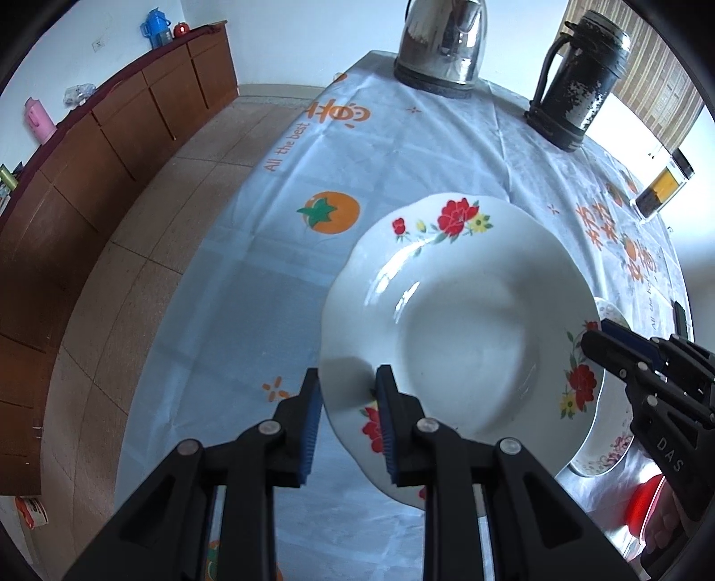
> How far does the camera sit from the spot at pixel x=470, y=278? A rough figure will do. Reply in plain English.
That's 155 mm.
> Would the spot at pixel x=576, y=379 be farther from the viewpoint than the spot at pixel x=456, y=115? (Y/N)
N
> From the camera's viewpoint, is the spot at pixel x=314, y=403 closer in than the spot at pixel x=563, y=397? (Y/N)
Y
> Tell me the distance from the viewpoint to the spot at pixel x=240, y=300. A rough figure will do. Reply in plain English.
It's about 212 mm away.
